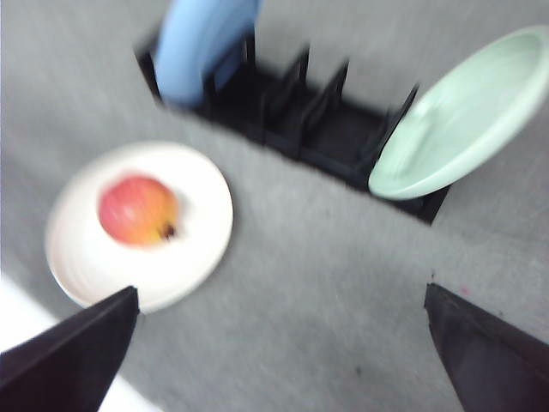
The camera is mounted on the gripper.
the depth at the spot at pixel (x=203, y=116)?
516 mm.
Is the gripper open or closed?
It is open.
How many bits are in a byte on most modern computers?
Eight bits
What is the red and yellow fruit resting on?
The fruit is resting on a white plate.
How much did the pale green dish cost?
I can't tell the price of the pale green dish from the photo.
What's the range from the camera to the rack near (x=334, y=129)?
499 mm.
